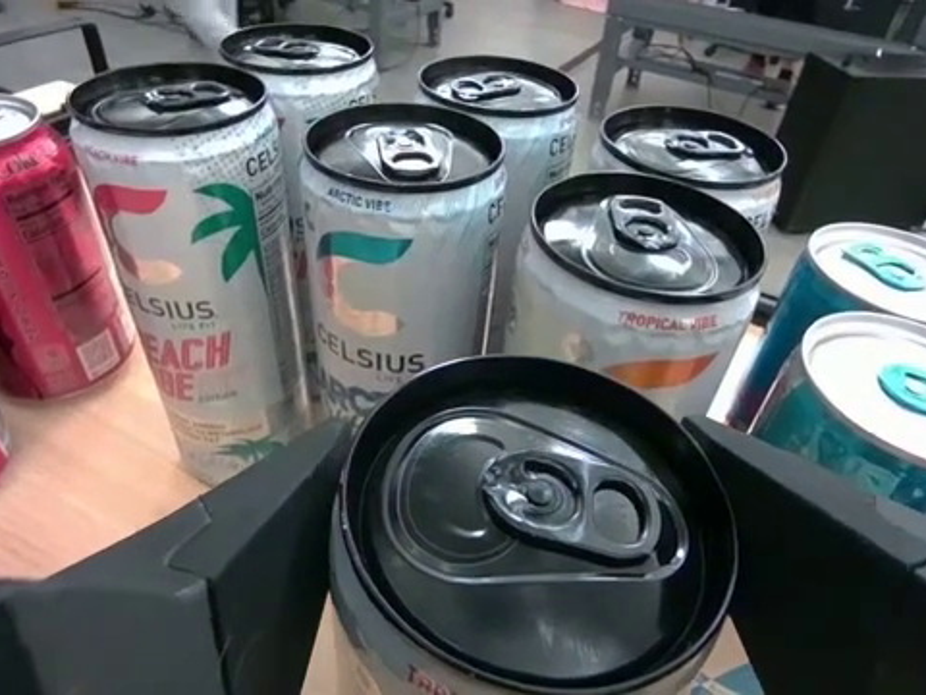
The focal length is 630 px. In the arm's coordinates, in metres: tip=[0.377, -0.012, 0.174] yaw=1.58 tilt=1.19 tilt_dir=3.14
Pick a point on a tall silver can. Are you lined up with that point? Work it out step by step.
Tall silver can: at (533, 504)
Going straight down, the gripper lands at: (532, 449)
Gap right in the image ≈ -0.002 m
Gap up in the image ≈ -0.019 m
Image right, in the arm's axes = (cos(yaw), sin(yaw)) = (cos(1.58), sin(1.58)) = (-0.009, 1.000)
Image up, in the arm's axes = (-sin(yaw), cos(yaw)) = (-1.000, -0.009)
Move = gap right · image right + gap up · image up = -0.002 · (-0.009, 1.000) + (-0.019) · (-1.000, -0.009) = (0.019, -0.002) m
Goal = tip + move = (0.377, -0.012) + (0.019, -0.002) = (0.396, -0.014) m
Length of the move = √(0.019² + (-0.002)²) = 0.019 m
Lined up (within 0.02 m)? 0.019 < 0.02, so yes
